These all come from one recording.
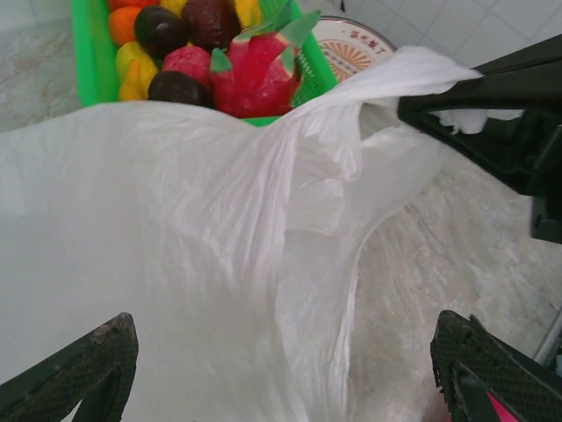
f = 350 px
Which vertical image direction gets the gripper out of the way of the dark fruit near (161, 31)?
down
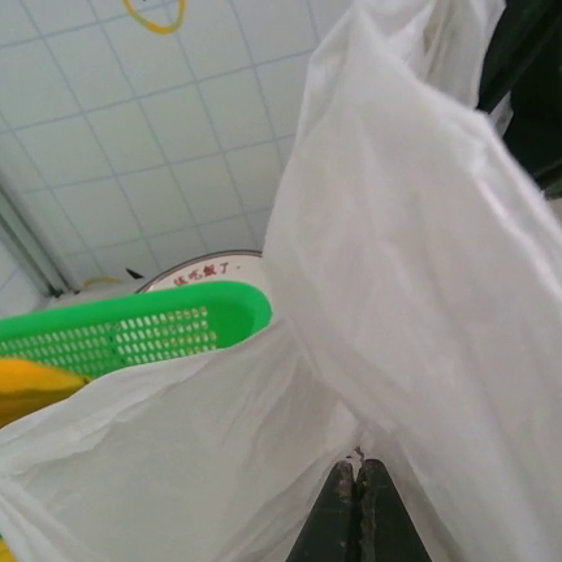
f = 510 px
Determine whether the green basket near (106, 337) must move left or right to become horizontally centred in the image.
right
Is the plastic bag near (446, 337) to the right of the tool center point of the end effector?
yes
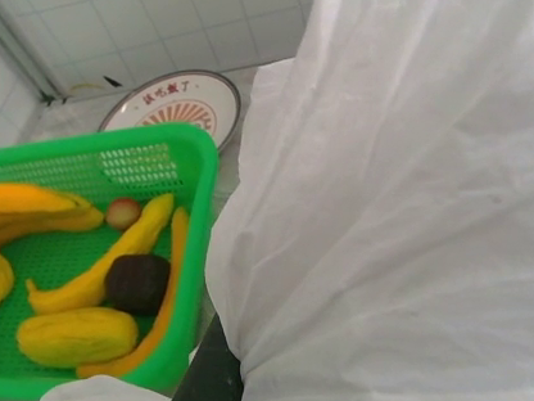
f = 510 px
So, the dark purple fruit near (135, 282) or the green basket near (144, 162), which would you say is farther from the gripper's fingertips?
green basket
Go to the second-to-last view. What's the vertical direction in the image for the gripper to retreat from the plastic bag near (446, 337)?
down
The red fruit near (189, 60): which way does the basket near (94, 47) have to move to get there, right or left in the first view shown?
right
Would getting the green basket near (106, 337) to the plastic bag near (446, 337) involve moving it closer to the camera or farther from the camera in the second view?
closer
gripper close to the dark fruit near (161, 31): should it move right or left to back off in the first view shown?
right
